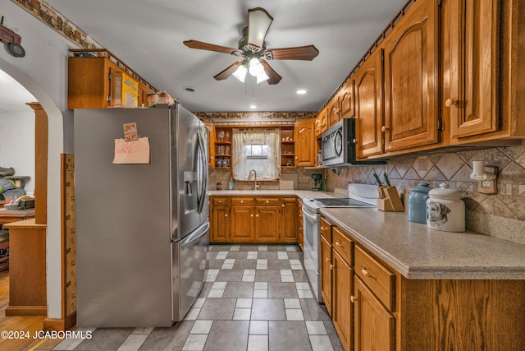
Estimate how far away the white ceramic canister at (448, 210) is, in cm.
120.1
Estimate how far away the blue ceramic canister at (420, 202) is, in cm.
142.2
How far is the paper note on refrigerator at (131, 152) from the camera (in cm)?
169.0
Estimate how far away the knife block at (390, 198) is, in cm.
181.0
